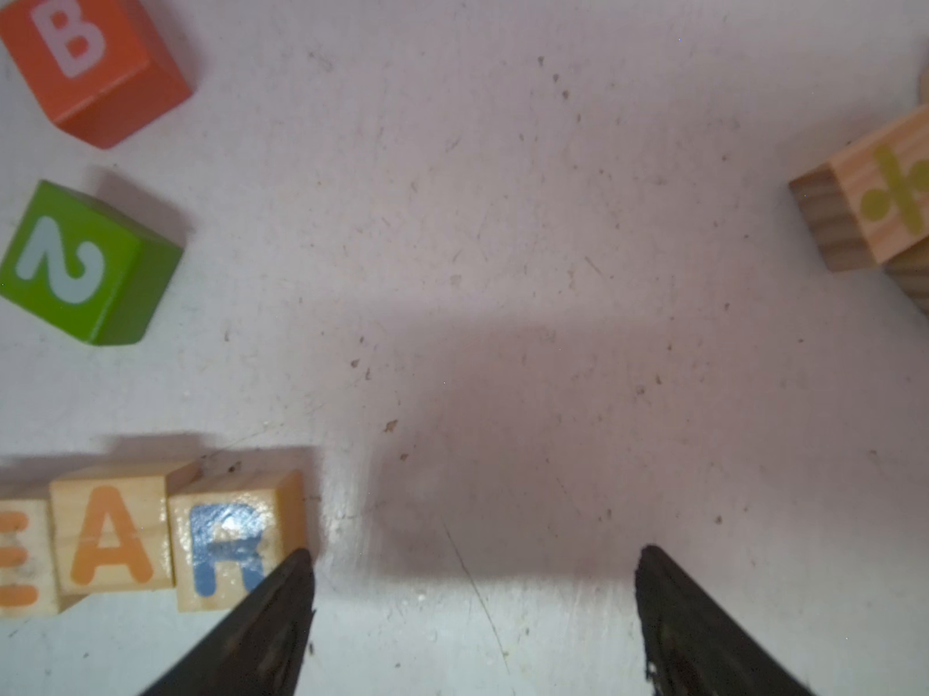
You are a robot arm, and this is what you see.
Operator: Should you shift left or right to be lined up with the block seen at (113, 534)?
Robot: left
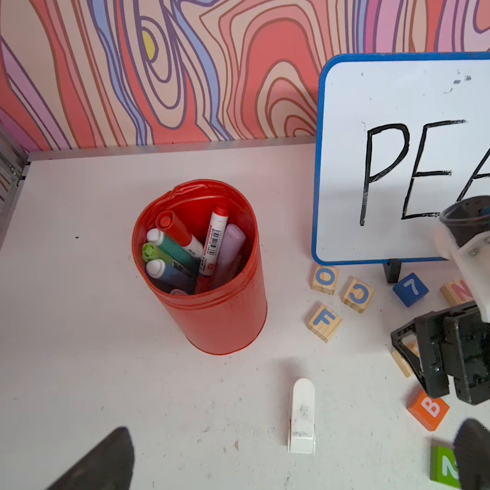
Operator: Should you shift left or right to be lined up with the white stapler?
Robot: right
